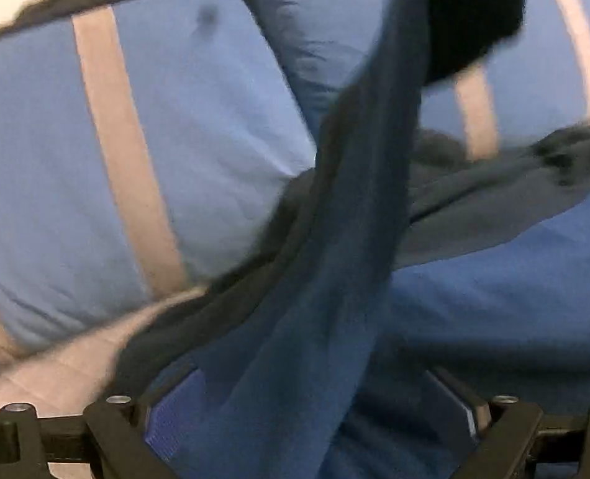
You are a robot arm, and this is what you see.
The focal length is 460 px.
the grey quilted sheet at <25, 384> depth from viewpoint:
37.3 centimetres.
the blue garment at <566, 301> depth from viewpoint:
24.5 centimetres.
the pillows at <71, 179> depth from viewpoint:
37.4 centimetres.
